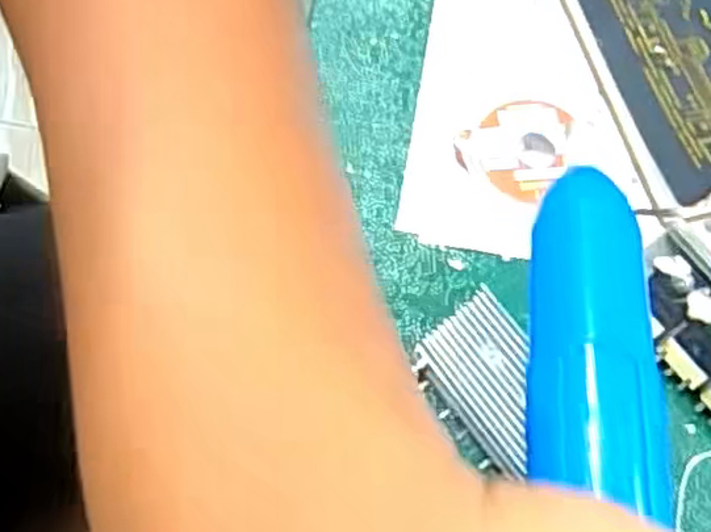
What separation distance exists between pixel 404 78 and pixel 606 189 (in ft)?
0.447

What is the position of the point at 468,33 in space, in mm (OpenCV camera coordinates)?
(45, -92, 315)

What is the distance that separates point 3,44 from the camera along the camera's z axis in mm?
1218

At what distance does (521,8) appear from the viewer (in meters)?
0.321

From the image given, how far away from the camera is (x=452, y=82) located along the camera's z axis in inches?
12.03

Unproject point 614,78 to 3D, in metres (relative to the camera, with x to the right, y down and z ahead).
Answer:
(0.098, -0.071, 0.303)

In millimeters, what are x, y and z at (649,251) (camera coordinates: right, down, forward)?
(98, -6, 274)

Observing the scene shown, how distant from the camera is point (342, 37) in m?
0.318

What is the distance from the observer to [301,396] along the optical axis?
0.147 metres

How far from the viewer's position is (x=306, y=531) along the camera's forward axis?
0.429 feet

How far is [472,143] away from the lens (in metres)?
0.294

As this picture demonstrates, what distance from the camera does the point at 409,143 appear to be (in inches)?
11.83

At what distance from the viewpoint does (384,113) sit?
308mm

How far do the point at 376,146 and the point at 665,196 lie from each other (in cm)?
10.3
